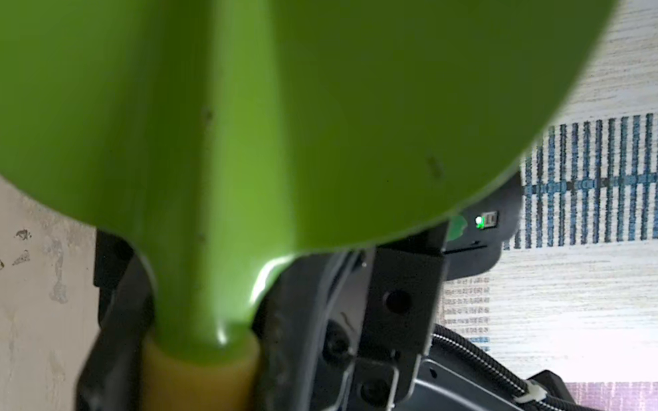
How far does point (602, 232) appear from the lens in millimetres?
727

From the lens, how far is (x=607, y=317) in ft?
2.433

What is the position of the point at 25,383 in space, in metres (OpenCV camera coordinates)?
(-0.225, 0.126, 0.283)

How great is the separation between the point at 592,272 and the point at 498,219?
0.578 meters

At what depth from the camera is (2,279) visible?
10.59 inches

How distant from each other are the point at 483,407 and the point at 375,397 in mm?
190

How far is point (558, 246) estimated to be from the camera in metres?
0.725

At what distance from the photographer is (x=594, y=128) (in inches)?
27.92

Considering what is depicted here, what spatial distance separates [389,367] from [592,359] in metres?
0.703

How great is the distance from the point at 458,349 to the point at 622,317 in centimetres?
51.8

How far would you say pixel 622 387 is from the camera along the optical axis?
2.478 ft

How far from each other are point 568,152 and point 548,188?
4.7cm

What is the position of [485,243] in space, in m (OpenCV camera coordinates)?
(0.066, 0.017, 0.234)

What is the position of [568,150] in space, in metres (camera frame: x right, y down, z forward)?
(0.291, -0.064, 0.710)

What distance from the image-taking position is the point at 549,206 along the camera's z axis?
0.717m

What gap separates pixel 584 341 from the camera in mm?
744

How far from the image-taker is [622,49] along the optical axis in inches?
27.56
